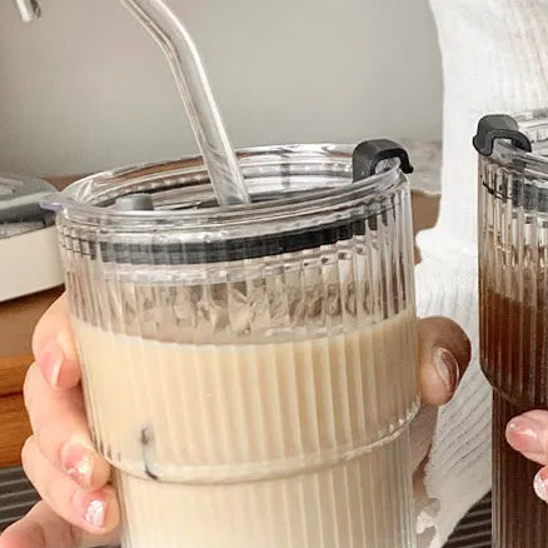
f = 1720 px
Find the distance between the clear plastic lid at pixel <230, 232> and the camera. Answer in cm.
Roughly 41.1 cm from the viewpoint.
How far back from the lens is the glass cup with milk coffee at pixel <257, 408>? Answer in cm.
I'd say 42.8 cm.
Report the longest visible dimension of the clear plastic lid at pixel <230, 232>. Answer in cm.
8.6 cm end to end.
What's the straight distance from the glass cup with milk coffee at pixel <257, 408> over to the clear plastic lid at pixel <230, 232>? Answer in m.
I get 0.047 m.
